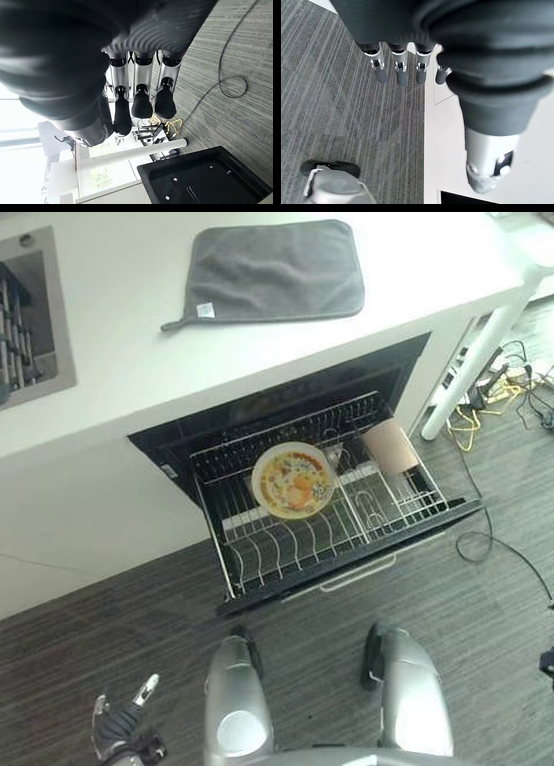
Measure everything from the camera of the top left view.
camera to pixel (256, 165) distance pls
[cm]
It's about 57.4 centimeters away.
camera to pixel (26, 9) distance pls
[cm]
It's about 3.9 centimeters away.
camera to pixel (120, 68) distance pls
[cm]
It's about 12.0 centimeters away.
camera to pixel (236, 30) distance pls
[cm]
It's about 64.0 centimeters away.
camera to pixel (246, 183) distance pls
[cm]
It's about 55.3 centimeters away.
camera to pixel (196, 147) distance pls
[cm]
It's about 86.1 centimeters away.
